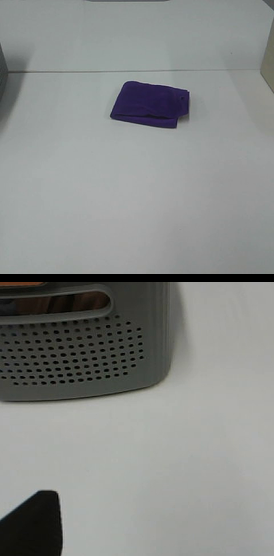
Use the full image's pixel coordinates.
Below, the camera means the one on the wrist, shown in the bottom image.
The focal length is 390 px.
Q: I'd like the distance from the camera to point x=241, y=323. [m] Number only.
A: 0.559
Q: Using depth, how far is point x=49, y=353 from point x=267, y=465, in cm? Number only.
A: 25.7
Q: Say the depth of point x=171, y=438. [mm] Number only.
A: 441
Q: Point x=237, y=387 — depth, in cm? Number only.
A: 48.2
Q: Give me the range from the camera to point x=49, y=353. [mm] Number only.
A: 421
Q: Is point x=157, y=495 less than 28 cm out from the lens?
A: Nope
